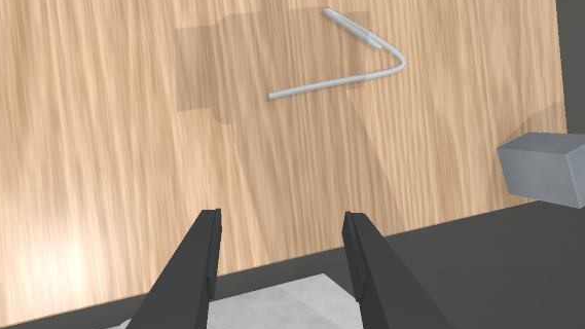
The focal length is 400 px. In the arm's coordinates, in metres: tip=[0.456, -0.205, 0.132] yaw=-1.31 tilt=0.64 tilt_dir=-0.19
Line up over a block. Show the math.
Block: at (546, 168)
Where the gripper would land if lowered straight down: (203, 166)
Error right in the picture ~ 0.306 m
Error up in the picture ~ -0.001 m
Picture right, in the arm's axes = (cos(yaw), sin(yaw)) = (cos(-1.31), sin(-1.31)) = (0.258, -0.966)
Picture up, in the arm's axes = (-sin(yaw), cos(yaw)) = (0.966, 0.258)
Move = error right * picture right + error up * picture up = 0.306 * (0.258, -0.966) + (-0.001) * (0.966, 0.258) = (0.078, -0.296) m
New position = tip + move = (0.456, -0.205) + (0.078, -0.296) = (0.534, -0.501) m
Distance to move = sqrt(0.078**2 + (-0.296)**2) = 0.306 m
Lined up to begin with (within 0.02 m)? 0.306 >= 0.02, so no
